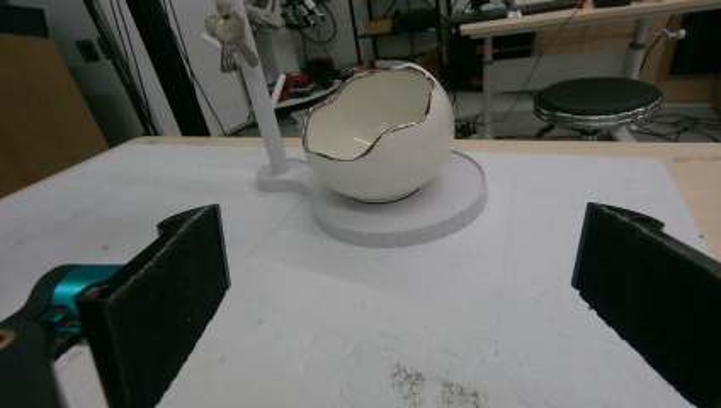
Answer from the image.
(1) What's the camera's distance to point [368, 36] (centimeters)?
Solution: 300.6 cm
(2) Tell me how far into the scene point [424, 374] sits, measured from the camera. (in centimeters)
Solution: 19.9 cm
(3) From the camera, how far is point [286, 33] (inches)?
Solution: 119.5 in
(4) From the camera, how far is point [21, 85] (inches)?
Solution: 53.4 in
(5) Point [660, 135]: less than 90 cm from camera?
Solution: no
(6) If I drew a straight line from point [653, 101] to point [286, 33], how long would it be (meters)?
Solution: 2.733 m
